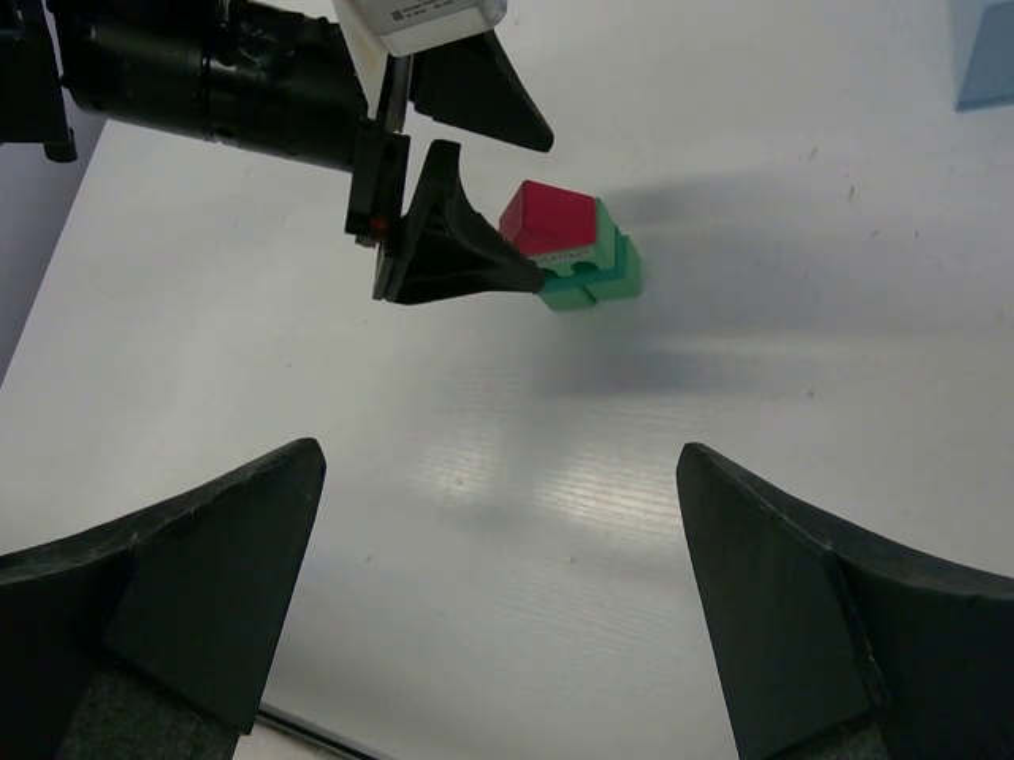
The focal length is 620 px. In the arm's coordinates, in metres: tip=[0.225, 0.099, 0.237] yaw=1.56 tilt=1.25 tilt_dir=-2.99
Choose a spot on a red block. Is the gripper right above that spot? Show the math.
Red block: at (547, 220)
Spot straight below the gripper: (690, 535)
Offset right in the image ~ -0.041 m
Offset up in the image ~ 0.154 m
Image right, in the arm's axes = (cos(yaw), sin(yaw)) = (cos(1.56), sin(1.56)) = (0.011, 1.000)
Image up, in the arm's axes = (-sin(yaw), cos(yaw)) = (-1.000, 0.011)
Move = offset right * image right + offset up * image up = -0.041 * (0.011, 1.000) + 0.154 * (-1.000, 0.011) = (-0.154, -0.039) m
Target = tip + move = (0.225, 0.099) + (-0.154, -0.039) = (0.071, 0.060) m
Length of the move = sqrt((-0.154)**2 + (-0.039)**2) = 0.159 m
Lined up (within 0.02 m)? 0.159 >= 0.02, so no
